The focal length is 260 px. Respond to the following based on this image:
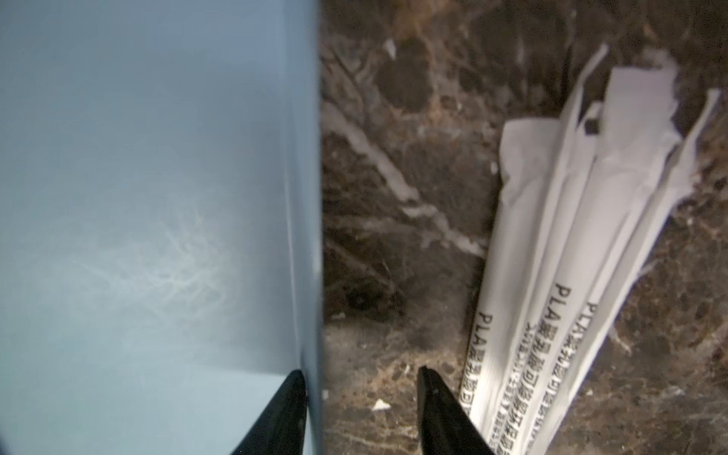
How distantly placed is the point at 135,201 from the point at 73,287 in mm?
32

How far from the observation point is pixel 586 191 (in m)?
0.09

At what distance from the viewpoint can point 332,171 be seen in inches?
3.00

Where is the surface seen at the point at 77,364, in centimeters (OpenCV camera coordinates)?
(-9.1, 3.9, 8.2)

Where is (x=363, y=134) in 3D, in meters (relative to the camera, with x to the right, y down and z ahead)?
(0.001, -0.027, 0.074)

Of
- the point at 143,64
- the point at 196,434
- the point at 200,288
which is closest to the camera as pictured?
the point at 143,64

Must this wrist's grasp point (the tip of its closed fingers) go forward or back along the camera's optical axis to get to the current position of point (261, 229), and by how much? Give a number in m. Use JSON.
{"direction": "back", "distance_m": 0.019}

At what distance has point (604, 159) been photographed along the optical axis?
0.273 ft

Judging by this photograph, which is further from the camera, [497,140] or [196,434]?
[196,434]

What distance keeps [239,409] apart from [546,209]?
13.4cm

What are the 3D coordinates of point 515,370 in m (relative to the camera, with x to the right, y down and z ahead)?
(0.069, 0.057, 0.114)

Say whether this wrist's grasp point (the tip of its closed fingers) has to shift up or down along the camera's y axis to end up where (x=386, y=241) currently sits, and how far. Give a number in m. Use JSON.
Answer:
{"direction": "up", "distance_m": 0.048}

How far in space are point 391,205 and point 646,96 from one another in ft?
0.27

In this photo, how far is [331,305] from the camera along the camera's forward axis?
9.2 centimetres

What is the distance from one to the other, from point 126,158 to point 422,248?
0.286ft

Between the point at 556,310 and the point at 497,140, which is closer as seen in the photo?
the point at 497,140

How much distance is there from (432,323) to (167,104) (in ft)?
0.35

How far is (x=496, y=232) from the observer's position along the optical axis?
0.292 ft

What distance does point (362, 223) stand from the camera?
8.3cm

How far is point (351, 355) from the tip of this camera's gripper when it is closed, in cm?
1.0

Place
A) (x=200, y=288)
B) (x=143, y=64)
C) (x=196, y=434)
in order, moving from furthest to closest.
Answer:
(x=196, y=434), (x=200, y=288), (x=143, y=64)

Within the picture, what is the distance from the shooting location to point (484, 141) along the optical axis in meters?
0.08

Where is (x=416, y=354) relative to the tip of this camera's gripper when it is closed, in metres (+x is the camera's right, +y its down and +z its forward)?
(0.023, -0.004, 0.011)

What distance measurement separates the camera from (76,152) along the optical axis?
0.06 m

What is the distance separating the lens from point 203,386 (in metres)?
0.09

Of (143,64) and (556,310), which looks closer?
(143,64)

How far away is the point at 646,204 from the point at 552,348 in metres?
0.06
